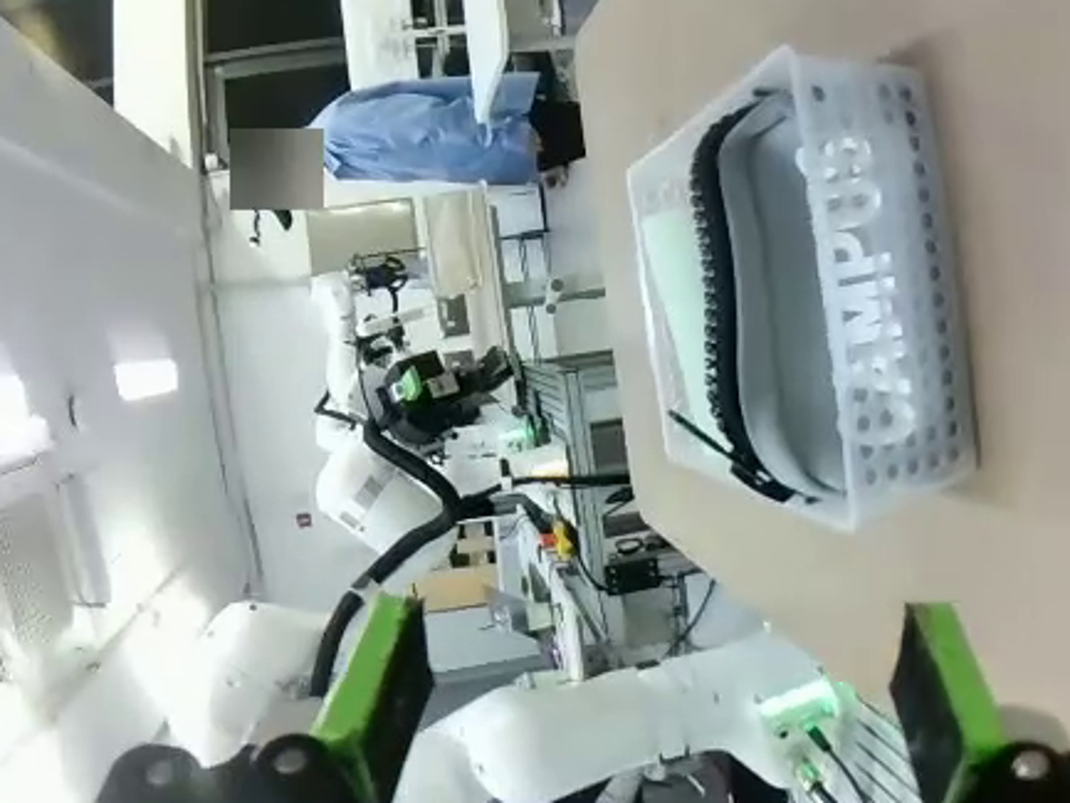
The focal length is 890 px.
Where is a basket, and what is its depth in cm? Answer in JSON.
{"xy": [890, 315], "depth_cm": 38.2}
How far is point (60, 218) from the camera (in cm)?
326.5
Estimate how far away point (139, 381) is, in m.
4.04
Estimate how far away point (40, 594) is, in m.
2.63
